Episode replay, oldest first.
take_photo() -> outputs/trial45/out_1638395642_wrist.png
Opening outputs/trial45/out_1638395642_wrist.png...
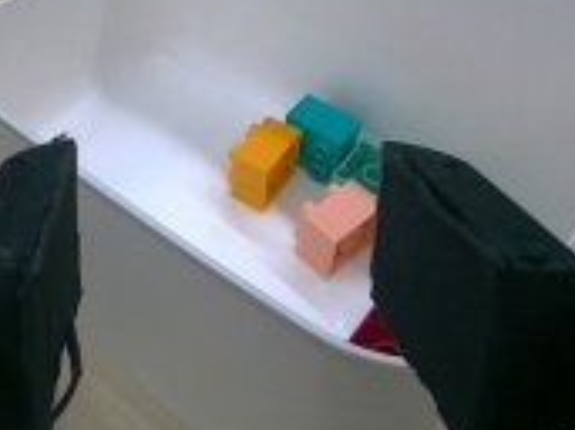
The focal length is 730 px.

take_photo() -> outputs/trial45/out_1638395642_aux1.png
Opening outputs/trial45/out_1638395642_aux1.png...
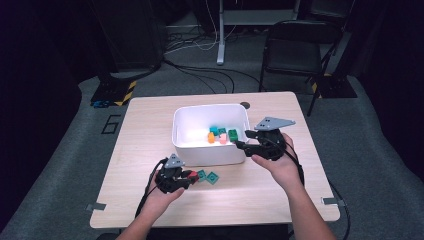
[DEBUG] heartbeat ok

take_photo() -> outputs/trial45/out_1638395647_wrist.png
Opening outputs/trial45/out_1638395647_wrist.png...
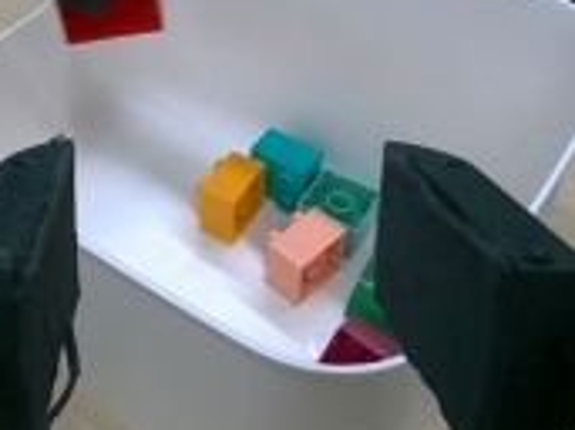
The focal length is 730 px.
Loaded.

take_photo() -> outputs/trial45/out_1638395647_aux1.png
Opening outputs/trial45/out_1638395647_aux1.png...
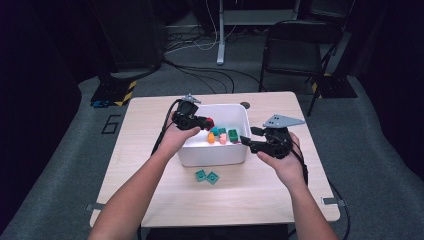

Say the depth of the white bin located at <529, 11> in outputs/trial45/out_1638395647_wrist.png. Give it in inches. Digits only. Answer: 10.9
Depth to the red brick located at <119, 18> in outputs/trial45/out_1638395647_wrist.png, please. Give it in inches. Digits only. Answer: 8.5
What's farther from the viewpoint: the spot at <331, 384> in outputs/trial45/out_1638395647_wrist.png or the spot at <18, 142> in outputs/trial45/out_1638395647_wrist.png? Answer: spot at <18, 142> in outputs/trial45/out_1638395647_wrist.png
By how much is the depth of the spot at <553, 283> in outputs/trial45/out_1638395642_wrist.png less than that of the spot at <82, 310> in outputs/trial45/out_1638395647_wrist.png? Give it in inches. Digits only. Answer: 6.0
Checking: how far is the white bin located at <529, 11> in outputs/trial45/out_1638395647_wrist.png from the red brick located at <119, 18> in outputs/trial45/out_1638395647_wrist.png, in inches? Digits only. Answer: 6.0
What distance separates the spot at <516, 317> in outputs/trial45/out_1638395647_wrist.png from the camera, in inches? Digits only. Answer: 3.0
